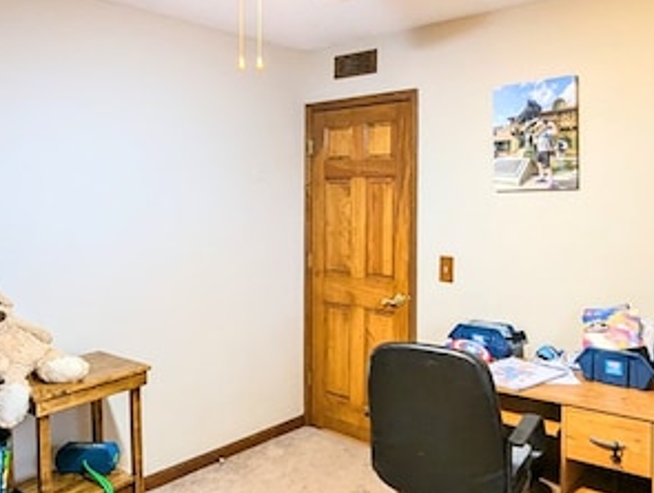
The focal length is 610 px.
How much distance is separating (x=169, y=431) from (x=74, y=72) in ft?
6.11

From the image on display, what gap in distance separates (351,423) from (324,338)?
0.53 m

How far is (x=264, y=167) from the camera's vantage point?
3.65 meters

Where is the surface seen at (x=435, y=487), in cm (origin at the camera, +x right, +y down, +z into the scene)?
(36, 79, 206)

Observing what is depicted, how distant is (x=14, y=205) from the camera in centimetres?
265

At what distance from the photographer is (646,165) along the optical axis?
2523mm

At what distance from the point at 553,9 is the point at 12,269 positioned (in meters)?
2.68

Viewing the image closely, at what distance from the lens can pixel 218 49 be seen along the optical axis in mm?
3335

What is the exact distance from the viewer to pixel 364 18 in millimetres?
3049

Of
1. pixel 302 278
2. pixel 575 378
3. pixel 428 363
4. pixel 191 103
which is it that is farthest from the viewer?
pixel 302 278

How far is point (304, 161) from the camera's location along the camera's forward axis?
3.86 metres

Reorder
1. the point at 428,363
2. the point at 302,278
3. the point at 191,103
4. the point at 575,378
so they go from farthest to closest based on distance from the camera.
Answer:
the point at 302,278, the point at 191,103, the point at 575,378, the point at 428,363

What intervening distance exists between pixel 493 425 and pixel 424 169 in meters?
1.67

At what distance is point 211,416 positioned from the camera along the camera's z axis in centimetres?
347

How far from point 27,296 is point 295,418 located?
6.19 feet

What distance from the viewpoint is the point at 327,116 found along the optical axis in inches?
148

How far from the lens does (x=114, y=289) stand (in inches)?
118

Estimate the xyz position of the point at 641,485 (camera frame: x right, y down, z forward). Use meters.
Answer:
(1.24, 0.93, 2.42)

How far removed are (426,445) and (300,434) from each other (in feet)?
6.43

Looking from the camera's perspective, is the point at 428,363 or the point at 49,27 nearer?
the point at 428,363

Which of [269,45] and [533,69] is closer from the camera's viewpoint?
[533,69]

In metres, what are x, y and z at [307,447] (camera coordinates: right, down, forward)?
(-0.11, 1.17, 3.68)

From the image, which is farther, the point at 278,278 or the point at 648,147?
the point at 278,278
